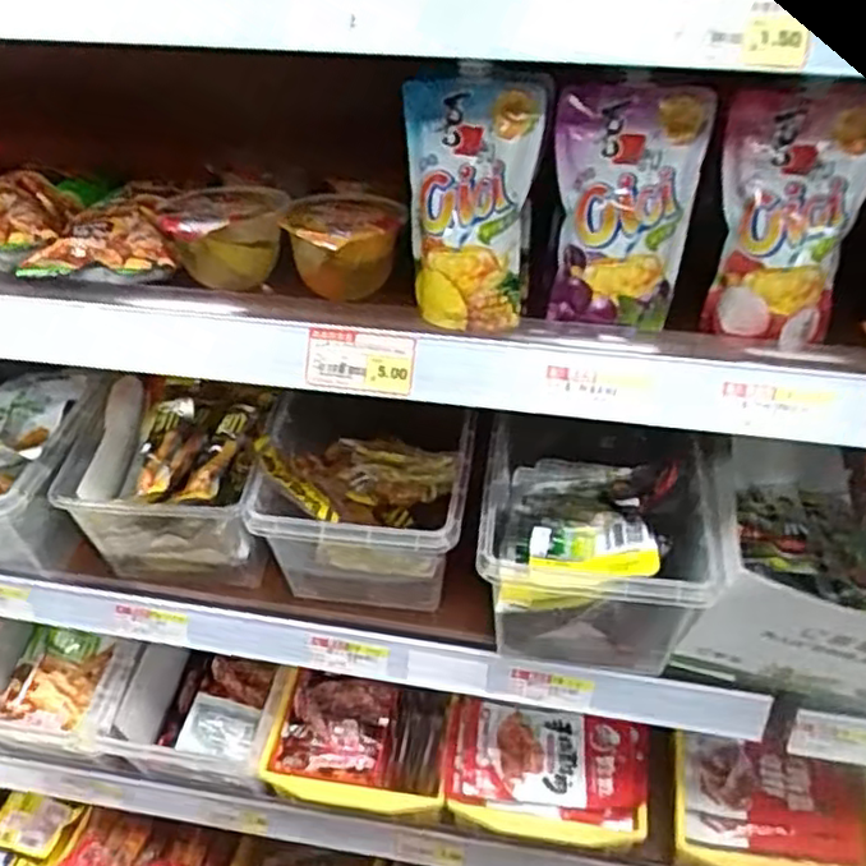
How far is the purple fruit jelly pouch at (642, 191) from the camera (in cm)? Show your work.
Edges: (639, 80), (615, 325)
True size ≈ 15.4 cm
Size in the image = √((639 - 615)² + (325 - 80)²) = 246 px
Focal length ≈ 840 px
Depth = focal length · true size / size in the image = 840 · 15.4 / 246 = 52.6 cm
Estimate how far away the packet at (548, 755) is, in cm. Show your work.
Edges: (449, 752), (647, 780)
True size ≈ 18.9 cm
Size in the image = √((647 - 449)² + (780 - 752)²) = 200 px
Depth = focal length · true size / size in the image = 840 · 18.9 / 200 = 79.4 cm
